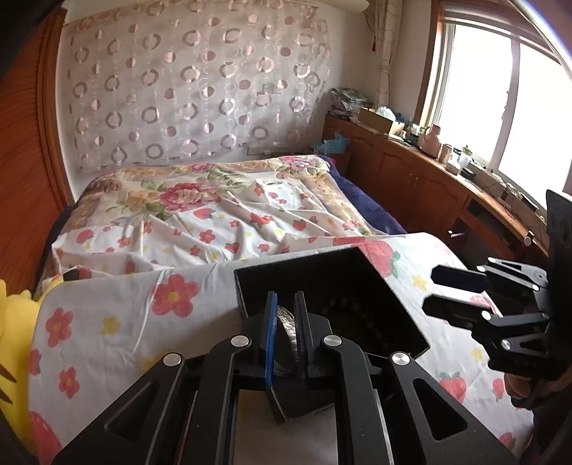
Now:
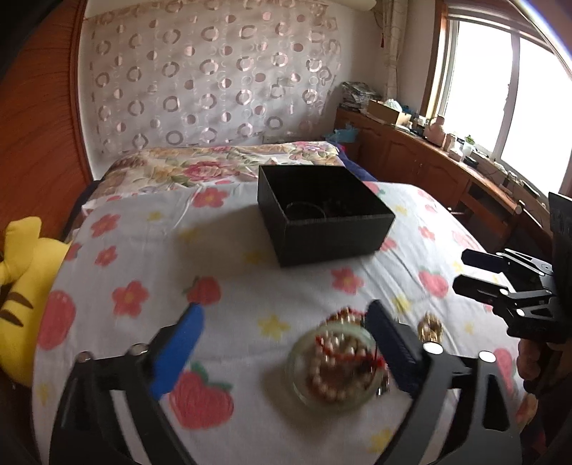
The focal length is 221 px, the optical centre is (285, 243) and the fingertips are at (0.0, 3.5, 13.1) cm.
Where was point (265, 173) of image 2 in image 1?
[240, 279]
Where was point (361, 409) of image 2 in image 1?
out of view
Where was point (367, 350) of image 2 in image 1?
out of view
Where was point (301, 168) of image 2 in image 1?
[291, 263]
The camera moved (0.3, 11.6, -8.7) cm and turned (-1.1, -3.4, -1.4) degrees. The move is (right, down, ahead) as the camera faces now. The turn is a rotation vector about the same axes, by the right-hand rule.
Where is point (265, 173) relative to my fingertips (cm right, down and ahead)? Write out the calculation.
Match in image 1: (240, 279)
Lens distortion: small
Without the rotation = (240, 279) rotated by (1.1, 3.4, 1.4) degrees = (253, 273)
Parallax in y = 273 - 173 = 100 px
Pixels from centre = 273 - 243 = 30 px
Depth = (focal length · move down - pixels from centre · move ahead) / parallax = (221 · 11.6 - 30 · (-8.7)) / 100 = (2563.6 - (-261)) / 100 = 2824.6 / 100 = 28.2 cm
Right of the camera ≈ -2.7 cm
Down from the camera ≈ -9.3 cm
From the fingertips = (right, down, depth) - fingertips = (-2.7, -9.3, 28.2) - (0.0, 3.5, 13.1) = (-2.7, -12.8, 15.1) cm
Would the fingertips close on that exact spot? no
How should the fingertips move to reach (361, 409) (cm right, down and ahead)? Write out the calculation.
Match in image 1: out of view, so can't triangulate
Depth by eye ≈ 12.5 cm
Right of the camera ≈ 5.8 cm
Down from the camera ≈ 12.6 cm
From the fingertips = (right, down, depth) - fingertips = (5.8, 12.6, 12.5) - (0.0, 3.5, 13.1) = (5.8, 9.1, -0.6) cm
Would the fingertips close on that exact spot? no
